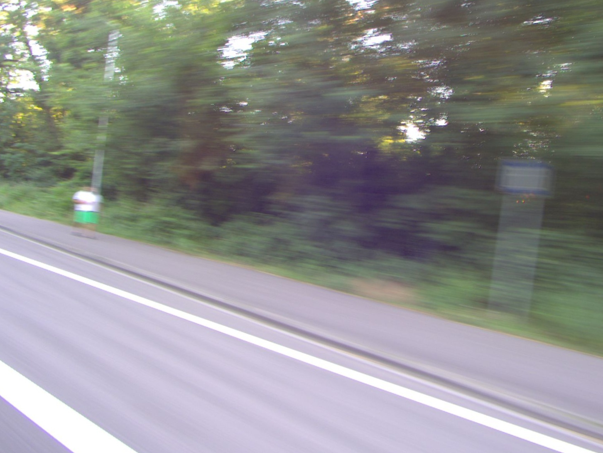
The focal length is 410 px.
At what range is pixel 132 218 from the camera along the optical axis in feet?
59.4

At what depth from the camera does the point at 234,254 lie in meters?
13.4

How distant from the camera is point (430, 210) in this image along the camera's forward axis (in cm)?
938

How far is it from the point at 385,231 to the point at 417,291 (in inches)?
108

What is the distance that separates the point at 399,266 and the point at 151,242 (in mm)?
8911

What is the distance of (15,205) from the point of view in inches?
967

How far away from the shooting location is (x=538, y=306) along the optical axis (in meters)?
7.69

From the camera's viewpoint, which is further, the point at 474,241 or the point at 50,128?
the point at 50,128

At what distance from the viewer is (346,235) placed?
1060cm

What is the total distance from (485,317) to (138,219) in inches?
592

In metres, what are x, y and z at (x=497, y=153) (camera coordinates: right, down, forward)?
(4.10, -1.47, 8.22)

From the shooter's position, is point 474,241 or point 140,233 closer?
point 474,241

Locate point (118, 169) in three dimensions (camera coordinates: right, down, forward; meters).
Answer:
(-8.67, -2.58, 20.45)

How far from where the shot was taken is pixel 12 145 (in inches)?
1560

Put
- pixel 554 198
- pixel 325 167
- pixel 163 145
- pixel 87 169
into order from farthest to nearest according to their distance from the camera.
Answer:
pixel 87 169, pixel 163 145, pixel 325 167, pixel 554 198

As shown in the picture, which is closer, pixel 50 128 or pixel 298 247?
pixel 298 247

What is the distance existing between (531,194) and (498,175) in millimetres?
851

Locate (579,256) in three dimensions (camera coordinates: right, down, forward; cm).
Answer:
(566, 58, 784)

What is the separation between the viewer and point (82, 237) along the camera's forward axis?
14434 mm

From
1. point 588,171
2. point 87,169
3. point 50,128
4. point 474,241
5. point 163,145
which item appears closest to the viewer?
point 588,171

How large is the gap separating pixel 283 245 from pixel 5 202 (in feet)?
67.2

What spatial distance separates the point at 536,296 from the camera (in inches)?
306

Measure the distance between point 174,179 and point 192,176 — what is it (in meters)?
1.10
